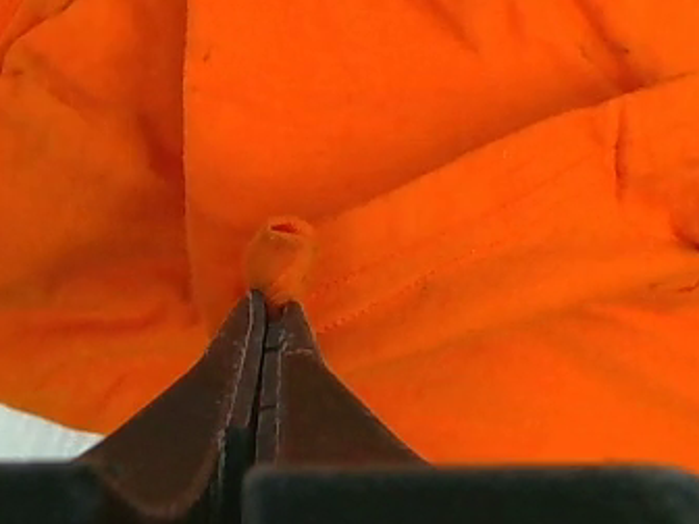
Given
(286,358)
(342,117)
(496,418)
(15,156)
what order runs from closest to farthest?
(286,358) < (15,156) < (342,117) < (496,418)

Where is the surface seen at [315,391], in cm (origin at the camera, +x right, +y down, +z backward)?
(-0.4, 1.6, -10.0)

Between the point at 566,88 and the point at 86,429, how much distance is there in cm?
16.4

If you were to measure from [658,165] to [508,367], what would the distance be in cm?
7.3

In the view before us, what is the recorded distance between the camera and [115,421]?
216 mm

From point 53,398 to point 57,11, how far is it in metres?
0.100

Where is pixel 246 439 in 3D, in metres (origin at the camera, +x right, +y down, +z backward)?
(-0.011, 0.019, -0.087)

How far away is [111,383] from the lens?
213 millimetres

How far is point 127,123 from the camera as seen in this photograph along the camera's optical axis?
20.9 cm

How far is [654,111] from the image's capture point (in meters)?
0.232

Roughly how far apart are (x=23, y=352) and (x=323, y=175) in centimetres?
9.0

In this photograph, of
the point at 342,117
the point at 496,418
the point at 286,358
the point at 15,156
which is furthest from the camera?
the point at 496,418

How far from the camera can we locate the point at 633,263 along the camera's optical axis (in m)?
0.239

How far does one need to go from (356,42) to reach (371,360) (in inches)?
3.41

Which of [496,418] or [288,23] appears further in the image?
[496,418]

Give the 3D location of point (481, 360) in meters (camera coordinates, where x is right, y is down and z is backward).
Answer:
(0.039, 0.029, -0.247)

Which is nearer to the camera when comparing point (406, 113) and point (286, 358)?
point (286, 358)

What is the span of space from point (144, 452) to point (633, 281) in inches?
7.47

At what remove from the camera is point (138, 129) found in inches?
8.28

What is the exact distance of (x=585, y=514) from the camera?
3.4 cm

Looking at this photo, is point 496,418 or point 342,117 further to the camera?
point 496,418

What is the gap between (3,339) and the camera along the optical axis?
206 millimetres

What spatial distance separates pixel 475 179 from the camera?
21.9cm
